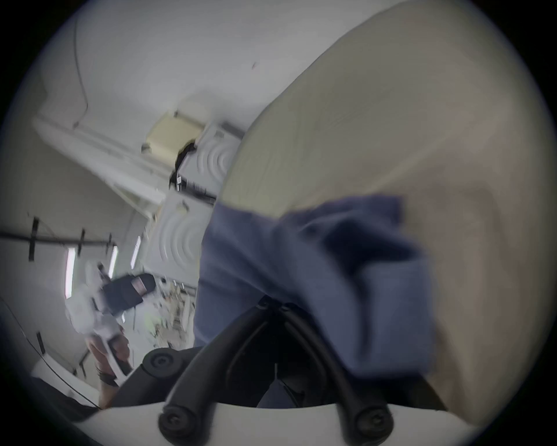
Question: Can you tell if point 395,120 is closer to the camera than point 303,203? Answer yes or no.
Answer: Yes

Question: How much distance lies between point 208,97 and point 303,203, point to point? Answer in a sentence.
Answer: I'd say 58.2 inches.

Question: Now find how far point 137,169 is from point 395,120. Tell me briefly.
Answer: approx 91.3 inches

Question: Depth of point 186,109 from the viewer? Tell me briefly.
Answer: Close to 45.7 inches.

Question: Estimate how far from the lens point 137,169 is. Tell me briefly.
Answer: Depth: 56.6 inches.

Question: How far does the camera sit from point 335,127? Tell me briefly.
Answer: Roughly 5.9 inches from the viewpoint.

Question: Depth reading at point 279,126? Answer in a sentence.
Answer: The depth is 13.8 inches.

